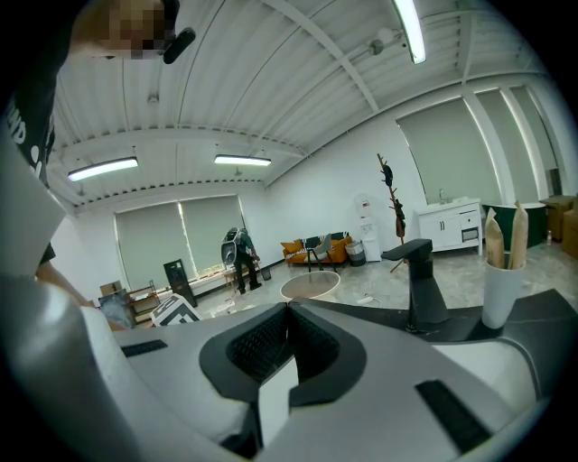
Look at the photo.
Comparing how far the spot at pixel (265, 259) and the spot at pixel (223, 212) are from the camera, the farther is the spot at pixel (265, 259).
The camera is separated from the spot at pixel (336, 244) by 2.57 m.
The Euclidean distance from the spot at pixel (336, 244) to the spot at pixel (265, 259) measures 2.48 m.
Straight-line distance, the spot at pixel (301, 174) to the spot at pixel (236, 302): 3.44 m.
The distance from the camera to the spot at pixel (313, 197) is 3.41 m.
